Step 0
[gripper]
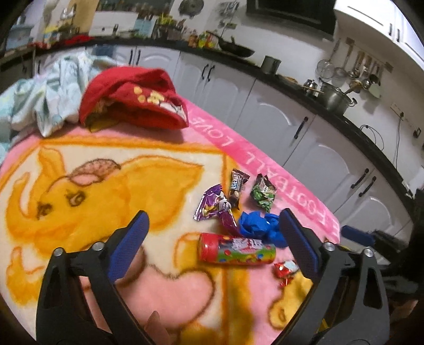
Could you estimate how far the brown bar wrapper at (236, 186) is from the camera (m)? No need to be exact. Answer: ~0.25 m.
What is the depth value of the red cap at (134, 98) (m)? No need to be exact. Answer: ~0.24 m.
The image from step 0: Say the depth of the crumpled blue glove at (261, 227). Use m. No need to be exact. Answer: ~0.18 m.
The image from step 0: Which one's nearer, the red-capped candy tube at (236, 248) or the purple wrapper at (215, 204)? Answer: The red-capped candy tube.
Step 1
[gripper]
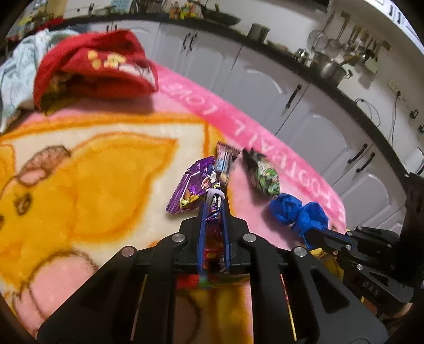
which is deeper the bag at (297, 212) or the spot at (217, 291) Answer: The bag at (297, 212).
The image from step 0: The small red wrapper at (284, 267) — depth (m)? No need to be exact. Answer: ~0.17 m.
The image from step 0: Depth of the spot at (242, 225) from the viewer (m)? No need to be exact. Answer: ~0.19 m.
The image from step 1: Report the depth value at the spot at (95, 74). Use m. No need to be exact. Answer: ~0.15 m.
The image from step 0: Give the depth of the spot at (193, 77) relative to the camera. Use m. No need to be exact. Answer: ~1.15 m.
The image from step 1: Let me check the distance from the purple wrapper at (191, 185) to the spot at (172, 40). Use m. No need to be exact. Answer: ~1.27 m.
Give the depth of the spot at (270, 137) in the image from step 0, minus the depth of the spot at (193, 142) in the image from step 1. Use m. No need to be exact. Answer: 0.63 m.
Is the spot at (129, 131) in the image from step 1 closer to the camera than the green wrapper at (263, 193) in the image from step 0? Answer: Yes.
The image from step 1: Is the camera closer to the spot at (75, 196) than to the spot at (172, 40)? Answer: Yes.
